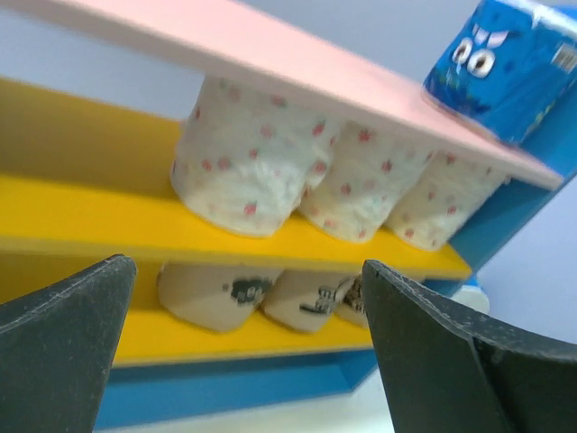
<question>Ranking the spot at x=35, y=40 and the spot at x=150, y=219 by distance from the camera, which comes out farther?
(A) the spot at x=150, y=219
(B) the spot at x=35, y=40</question>
<answer>(B)</answer>
<question>Estimate how far from the lens the spot at x=111, y=136 is.
(A) 649mm
(B) 326mm</question>
<answer>(B)</answer>
<question>What is the depth value of the spot at x=302, y=82?
(A) 215mm
(B) 118mm
(C) 65mm</question>
<answer>(A)</answer>
<question>Distance of the spot at x=190, y=40 from the lens?
(A) 178mm
(B) 303mm</question>
<answer>(A)</answer>
<question>Looking at this photo, what's the depth of the spot at x=502, y=413?
(A) 189mm
(B) 66mm
(C) 112mm</question>
<answer>(B)</answer>
<question>Work out how far the spot at x=63, y=124 is from the camera's viewpoint.
(A) 152mm
(B) 76mm
(C) 307mm
(D) 619mm</question>
<answer>(C)</answer>
<question>Please estimate how far the spot at x=302, y=82 lies from the spot at x=190, y=40.
(A) 31mm
(B) 134mm
(C) 65mm</question>
<answer>(C)</answer>
